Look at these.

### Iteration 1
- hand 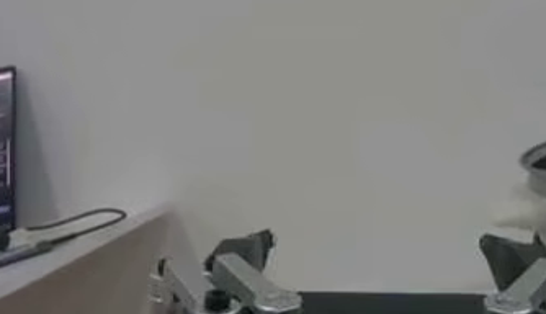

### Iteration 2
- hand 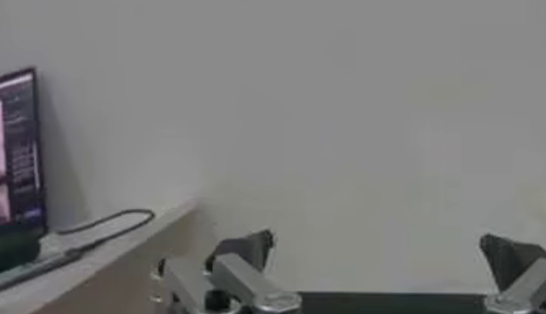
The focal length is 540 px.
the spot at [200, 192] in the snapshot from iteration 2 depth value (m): 0.836
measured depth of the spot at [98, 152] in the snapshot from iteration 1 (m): 0.891
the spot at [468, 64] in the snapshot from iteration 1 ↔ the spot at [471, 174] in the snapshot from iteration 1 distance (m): 0.152
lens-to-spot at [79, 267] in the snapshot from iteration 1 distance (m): 0.912
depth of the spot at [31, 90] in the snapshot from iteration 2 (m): 0.887
